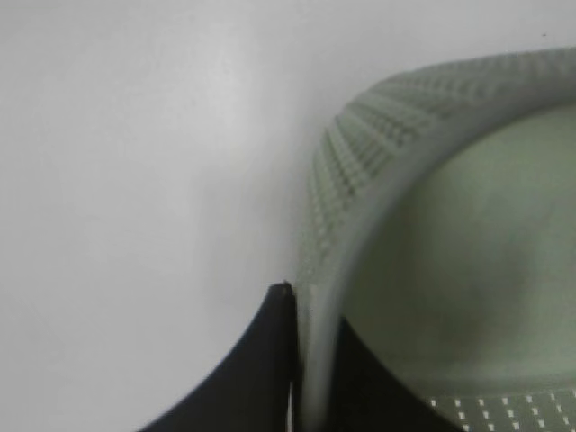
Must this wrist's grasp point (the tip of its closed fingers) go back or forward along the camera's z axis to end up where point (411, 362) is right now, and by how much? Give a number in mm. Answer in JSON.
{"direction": "forward", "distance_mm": 70}

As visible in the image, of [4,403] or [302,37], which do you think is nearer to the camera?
[302,37]

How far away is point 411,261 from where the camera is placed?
183mm

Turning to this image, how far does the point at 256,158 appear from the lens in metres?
0.242

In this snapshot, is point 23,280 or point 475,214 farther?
point 23,280

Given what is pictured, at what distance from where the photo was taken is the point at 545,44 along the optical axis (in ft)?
0.751

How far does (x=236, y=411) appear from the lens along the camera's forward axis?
0.065 m

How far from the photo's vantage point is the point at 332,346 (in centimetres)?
8.6

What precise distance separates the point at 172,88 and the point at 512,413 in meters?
0.220

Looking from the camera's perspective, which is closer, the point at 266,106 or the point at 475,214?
the point at 475,214

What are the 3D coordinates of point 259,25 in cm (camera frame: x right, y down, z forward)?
(-1.6, -9.1, 22.8)

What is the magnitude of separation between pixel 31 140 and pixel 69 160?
2.2cm

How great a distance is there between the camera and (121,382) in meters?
0.269

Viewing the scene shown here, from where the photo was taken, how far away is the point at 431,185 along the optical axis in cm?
17.4

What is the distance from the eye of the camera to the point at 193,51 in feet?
0.756

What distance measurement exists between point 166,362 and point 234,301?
5.7 centimetres

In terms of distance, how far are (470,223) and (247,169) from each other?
0.388 feet

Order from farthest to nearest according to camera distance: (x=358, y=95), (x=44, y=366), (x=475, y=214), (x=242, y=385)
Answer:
(x=44, y=366)
(x=358, y=95)
(x=475, y=214)
(x=242, y=385)

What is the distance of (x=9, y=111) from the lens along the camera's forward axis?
0.237 meters

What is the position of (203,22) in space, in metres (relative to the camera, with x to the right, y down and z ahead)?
(-0.044, -0.093, 0.227)

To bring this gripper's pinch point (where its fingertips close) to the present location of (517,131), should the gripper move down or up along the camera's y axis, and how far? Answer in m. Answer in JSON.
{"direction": "up", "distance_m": 0.059}

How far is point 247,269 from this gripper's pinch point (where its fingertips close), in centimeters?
13.7

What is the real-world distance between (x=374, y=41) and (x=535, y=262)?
13.0cm

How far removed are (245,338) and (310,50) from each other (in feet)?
0.583

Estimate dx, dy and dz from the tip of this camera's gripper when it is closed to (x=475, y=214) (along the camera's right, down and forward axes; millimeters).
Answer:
(72, -28, 58)

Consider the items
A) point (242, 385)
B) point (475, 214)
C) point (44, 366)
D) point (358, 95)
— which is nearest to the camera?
point (242, 385)

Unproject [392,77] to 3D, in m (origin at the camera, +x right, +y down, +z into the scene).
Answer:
(0.052, -0.064, 0.226)
